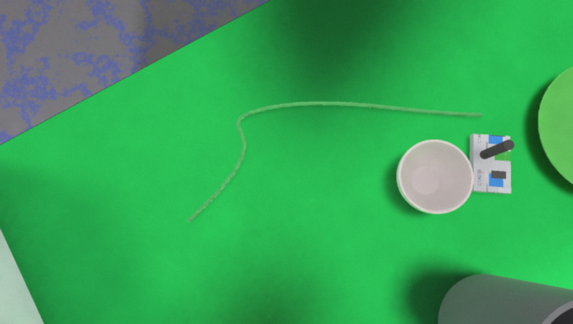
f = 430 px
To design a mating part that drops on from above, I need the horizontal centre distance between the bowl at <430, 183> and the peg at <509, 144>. 8 cm
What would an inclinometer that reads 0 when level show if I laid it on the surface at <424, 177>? 0°
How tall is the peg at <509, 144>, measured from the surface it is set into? 6 cm
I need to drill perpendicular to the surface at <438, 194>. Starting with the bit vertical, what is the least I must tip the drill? 35°
